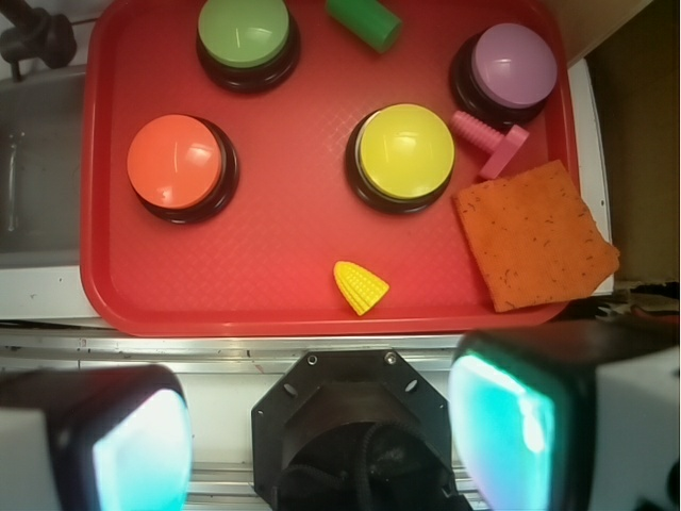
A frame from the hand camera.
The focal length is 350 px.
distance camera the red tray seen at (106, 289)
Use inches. 10.8
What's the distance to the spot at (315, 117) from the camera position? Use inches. 11.4
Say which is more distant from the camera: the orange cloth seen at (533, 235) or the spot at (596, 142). spot at (596, 142)
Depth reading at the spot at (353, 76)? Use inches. 11.5
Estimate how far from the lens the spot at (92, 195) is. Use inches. 10.7
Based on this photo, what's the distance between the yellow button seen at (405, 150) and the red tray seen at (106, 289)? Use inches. 10.1
